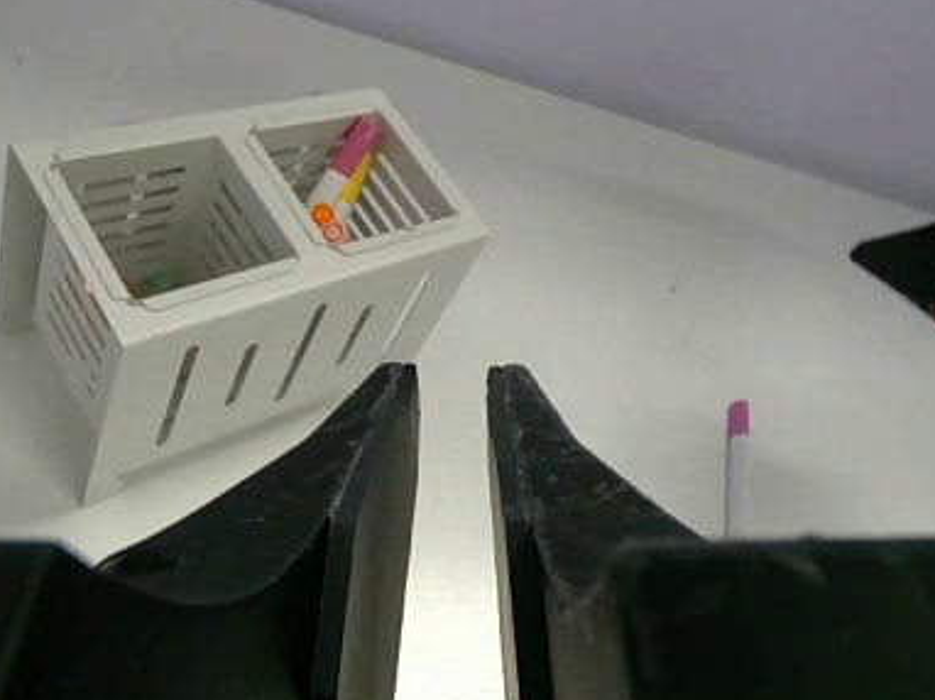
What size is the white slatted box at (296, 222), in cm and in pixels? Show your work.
Physical size ≈ 20.5 cm
Edges: (36, 329), (437, 164)
Apparent size = √((437 - 36)² + (329 - 164)²) = 434 px
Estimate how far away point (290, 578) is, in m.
0.067
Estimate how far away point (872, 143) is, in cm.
92.0
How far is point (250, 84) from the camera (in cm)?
66.2
